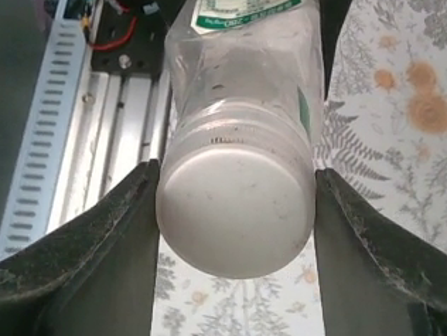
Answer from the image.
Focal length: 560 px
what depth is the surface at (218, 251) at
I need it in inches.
Somewhere near 5.6 inches.
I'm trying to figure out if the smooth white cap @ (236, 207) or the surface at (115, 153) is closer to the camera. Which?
Going with the smooth white cap @ (236, 207).
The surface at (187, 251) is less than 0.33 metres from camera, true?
Yes
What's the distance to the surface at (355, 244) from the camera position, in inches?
The surface at (355, 244) sits about 3.7 inches away.
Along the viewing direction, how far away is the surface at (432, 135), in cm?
Roughly 53.0 centimetres.
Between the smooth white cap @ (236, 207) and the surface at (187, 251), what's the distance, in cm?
Estimated: 1.8 centimetres.
